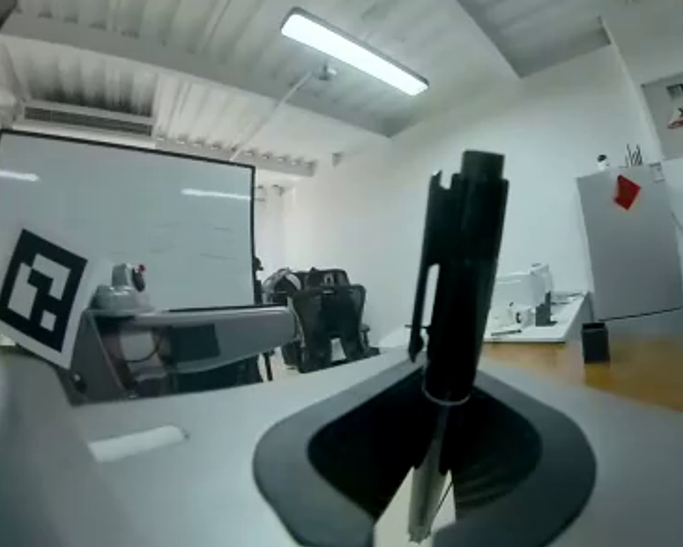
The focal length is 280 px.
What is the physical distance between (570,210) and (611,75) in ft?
3.743

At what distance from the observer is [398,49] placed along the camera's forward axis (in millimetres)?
1786

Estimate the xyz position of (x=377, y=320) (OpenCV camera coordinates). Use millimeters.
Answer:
(428, 578, 3506)

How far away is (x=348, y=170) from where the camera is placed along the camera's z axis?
148.70 inches

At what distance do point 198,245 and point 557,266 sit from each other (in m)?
2.260

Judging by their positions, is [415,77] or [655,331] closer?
[655,331]

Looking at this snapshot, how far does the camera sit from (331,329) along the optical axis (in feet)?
6.724

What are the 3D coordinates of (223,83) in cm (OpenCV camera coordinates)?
(-106.0, -145.4, 201.6)

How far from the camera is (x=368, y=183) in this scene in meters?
3.426

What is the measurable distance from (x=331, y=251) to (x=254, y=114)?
2090 millimetres

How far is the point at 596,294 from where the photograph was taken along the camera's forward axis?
1104mm

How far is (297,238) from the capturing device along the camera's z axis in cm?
506.7

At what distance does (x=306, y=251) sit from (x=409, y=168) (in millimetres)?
2455

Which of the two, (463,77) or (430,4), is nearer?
(430,4)

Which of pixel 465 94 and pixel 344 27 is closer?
pixel 344 27

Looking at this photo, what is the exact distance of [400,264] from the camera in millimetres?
3088

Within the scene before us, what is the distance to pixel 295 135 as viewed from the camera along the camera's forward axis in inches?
133.62
